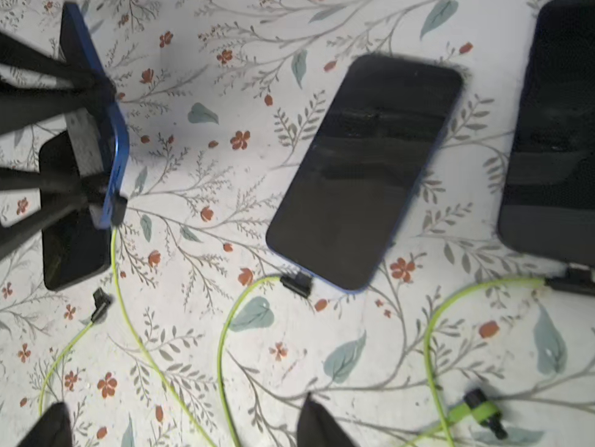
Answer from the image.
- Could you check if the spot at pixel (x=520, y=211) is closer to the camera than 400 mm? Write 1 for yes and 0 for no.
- 1
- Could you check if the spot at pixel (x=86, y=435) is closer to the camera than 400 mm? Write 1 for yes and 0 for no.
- 1
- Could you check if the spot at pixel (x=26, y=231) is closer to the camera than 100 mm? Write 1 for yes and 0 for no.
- 0
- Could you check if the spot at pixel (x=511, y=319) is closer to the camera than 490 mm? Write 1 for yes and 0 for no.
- 1
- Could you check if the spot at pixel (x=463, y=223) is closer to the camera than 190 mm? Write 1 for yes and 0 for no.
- 0
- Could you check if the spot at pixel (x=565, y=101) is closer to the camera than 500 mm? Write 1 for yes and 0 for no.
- 1
